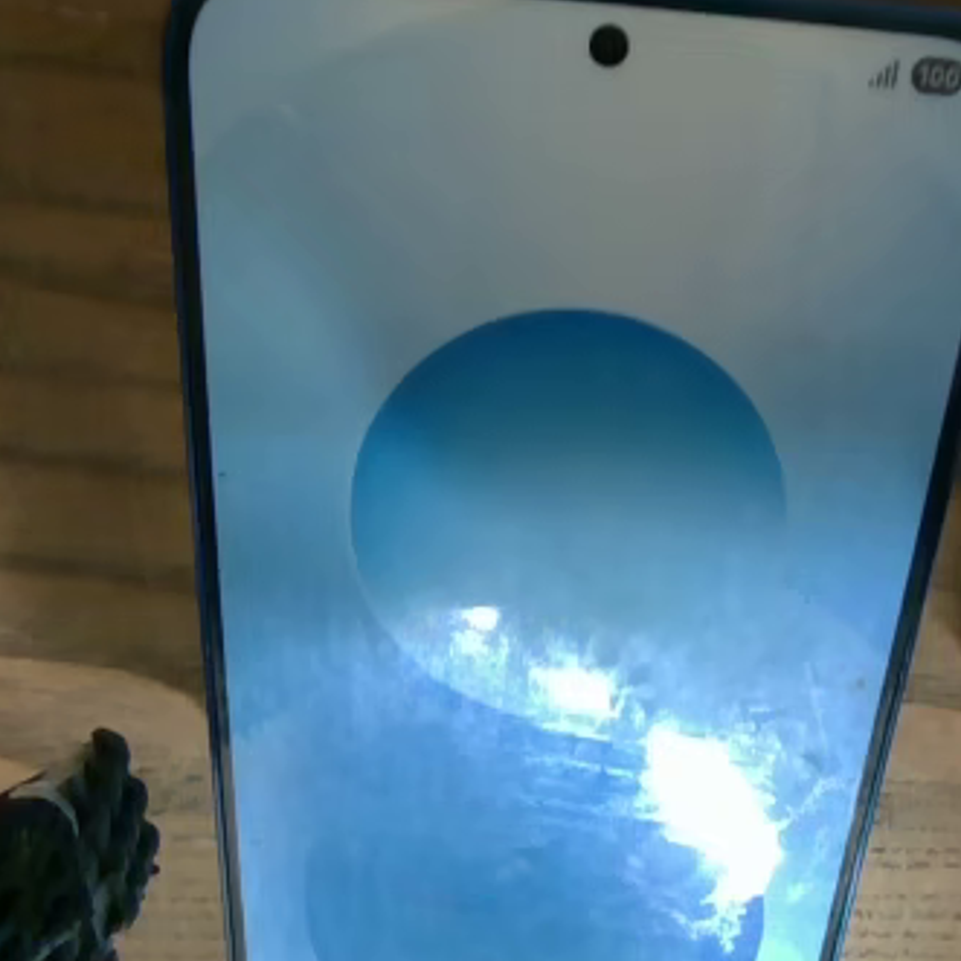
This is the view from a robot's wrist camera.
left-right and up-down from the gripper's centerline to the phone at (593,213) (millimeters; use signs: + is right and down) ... (1, -57)
